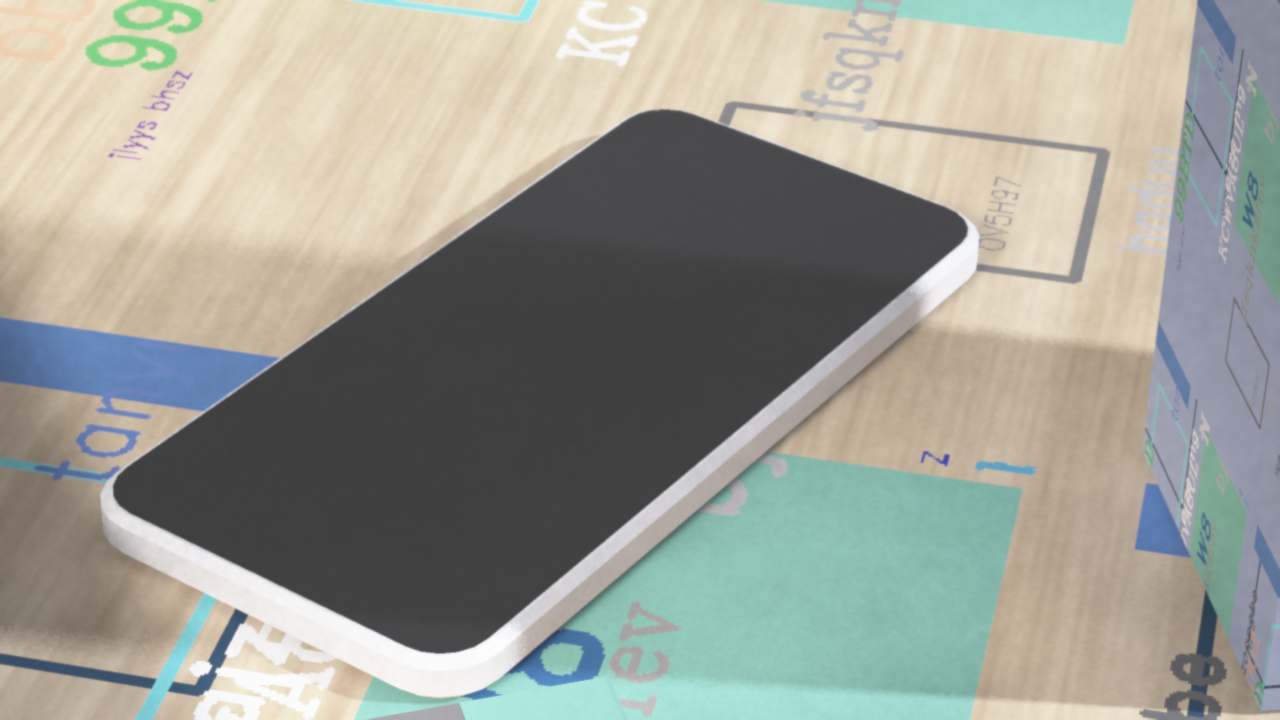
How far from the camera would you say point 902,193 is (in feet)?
1.966

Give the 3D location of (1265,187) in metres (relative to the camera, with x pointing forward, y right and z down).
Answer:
(0.475, 0.089, -0.024)

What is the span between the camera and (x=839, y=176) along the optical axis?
0.604 meters

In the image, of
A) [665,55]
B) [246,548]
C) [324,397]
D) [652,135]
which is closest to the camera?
[246,548]

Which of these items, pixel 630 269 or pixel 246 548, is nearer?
pixel 246 548

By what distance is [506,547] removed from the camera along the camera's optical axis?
0.512 metres

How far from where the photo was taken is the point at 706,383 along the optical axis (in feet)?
1.802

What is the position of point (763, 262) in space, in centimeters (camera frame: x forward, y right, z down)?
(58.0, 2.1, -1.7)

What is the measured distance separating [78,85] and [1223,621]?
255 millimetres

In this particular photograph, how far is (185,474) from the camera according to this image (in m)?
0.526

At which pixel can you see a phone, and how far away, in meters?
(538, 399), 0.545 meters

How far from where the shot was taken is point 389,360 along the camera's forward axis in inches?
21.79

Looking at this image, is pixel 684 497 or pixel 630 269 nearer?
pixel 684 497

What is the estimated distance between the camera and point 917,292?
0.574m

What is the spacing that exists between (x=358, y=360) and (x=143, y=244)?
0.064 m

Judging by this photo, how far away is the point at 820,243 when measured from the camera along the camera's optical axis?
585 millimetres

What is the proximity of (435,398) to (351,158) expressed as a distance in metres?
0.092

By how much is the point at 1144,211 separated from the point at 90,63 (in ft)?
0.672
